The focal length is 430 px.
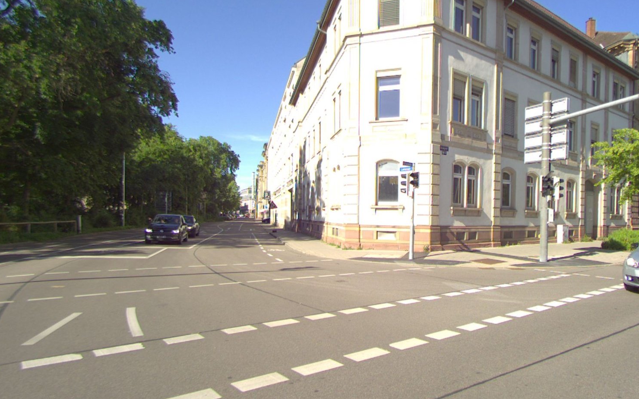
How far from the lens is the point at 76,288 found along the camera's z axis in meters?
8.64

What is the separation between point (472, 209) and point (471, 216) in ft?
1.00

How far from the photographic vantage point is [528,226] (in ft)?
74.0

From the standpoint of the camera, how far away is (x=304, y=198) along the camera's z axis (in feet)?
120

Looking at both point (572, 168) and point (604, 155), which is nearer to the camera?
point (604, 155)

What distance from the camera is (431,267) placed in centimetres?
1323

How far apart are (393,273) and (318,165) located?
17.7m

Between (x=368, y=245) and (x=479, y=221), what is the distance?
5554 mm

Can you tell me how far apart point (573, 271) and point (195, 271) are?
35.9 feet

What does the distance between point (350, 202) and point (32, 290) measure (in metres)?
12.9

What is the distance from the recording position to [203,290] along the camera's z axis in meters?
8.65

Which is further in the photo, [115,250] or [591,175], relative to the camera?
[591,175]

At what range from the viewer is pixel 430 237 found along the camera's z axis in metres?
17.7

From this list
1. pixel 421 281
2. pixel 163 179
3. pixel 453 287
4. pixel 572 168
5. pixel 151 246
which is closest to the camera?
pixel 453 287

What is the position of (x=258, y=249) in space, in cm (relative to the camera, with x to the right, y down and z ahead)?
(-271, 218, 1929)

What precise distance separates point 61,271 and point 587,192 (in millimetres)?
28592

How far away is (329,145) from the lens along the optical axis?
78.9 feet

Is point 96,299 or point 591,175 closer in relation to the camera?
point 96,299

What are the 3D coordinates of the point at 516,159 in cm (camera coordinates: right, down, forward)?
(1038, -202, 2204)

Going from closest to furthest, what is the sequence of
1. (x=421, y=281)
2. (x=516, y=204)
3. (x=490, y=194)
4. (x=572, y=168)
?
(x=421, y=281) → (x=490, y=194) → (x=516, y=204) → (x=572, y=168)

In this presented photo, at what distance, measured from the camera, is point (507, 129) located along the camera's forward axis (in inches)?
852

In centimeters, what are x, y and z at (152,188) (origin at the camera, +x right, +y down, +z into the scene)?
(-1707, -102, 4513)

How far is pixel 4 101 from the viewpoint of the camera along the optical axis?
77.7 ft
